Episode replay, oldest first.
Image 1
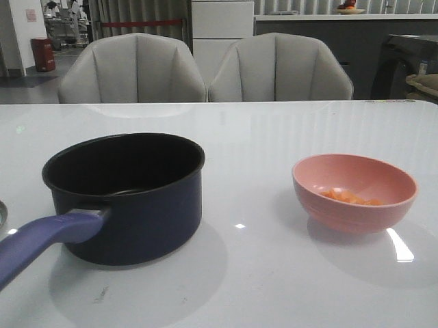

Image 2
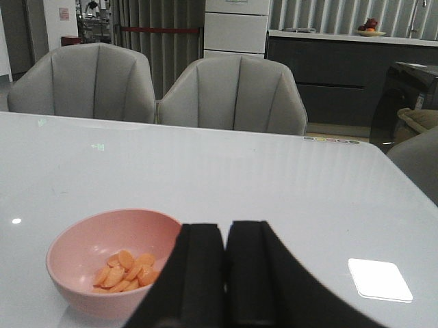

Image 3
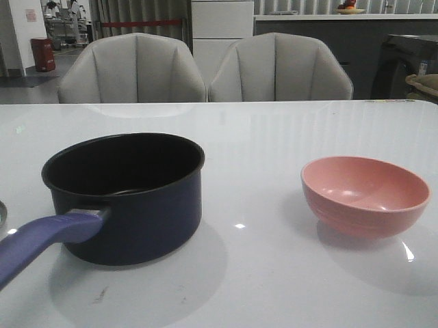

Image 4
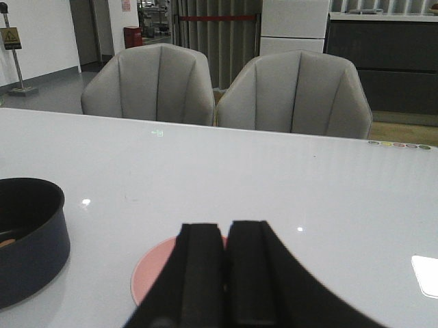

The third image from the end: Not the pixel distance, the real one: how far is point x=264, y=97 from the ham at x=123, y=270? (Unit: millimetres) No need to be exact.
~864 millimeters.
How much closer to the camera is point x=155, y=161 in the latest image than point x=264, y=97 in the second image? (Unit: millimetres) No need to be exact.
388 millimeters.
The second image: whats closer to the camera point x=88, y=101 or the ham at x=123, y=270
The ham at x=123, y=270.
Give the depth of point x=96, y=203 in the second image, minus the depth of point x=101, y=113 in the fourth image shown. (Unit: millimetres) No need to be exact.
-699 millimeters.
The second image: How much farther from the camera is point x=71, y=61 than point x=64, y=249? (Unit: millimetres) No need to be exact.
~834 millimeters.
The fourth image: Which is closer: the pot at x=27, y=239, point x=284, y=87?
The pot at x=27, y=239.
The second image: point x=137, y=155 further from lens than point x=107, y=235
Yes.
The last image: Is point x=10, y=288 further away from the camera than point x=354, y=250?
No.
